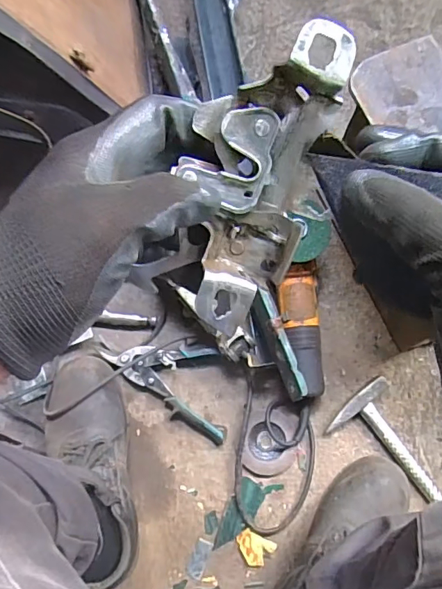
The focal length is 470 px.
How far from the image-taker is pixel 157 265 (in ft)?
0.866

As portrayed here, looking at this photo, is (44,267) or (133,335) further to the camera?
(133,335)

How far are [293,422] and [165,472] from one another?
0.204 meters

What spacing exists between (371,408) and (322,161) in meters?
0.559

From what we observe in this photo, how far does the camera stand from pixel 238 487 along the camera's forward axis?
2.216 ft

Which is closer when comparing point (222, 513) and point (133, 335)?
point (222, 513)

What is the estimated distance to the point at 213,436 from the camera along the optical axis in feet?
2.261

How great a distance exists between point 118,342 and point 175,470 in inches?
8.35

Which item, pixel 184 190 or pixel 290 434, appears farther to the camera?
pixel 290 434

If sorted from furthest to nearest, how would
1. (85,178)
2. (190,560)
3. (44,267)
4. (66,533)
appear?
(190,560) → (66,533) → (85,178) → (44,267)

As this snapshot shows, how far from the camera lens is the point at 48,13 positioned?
58.1 centimetres

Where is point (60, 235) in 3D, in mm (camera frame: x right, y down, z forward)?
(-65, -24, 187)

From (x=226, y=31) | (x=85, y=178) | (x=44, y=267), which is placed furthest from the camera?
(x=226, y=31)

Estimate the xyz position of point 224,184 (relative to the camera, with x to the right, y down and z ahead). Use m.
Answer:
(0.002, -0.058, 0.245)

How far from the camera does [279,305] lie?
0.703 m

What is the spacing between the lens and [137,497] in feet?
2.232

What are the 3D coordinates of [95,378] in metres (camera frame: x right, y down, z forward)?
(-0.176, 0.117, 0.653)

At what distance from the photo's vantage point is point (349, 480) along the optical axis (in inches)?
25.76

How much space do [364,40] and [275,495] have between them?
2.595 ft

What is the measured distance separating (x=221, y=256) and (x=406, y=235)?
102 millimetres

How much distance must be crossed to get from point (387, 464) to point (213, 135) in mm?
574

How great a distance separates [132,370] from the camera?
0.704 m

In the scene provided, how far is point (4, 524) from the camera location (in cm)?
32.9
